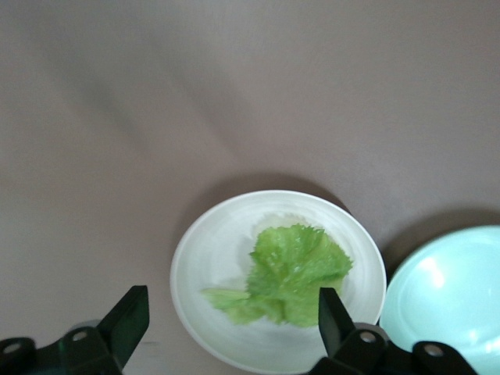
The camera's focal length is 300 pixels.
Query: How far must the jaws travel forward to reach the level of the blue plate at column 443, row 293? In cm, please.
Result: 15.7
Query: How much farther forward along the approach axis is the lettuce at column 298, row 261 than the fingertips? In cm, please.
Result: 15.1
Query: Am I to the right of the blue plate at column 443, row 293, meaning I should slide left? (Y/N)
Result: N
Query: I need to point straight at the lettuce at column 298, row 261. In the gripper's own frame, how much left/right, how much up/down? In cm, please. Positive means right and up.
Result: 5.8, -2.5
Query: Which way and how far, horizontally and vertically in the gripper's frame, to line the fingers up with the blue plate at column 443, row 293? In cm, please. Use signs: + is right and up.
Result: 21.8, -6.3
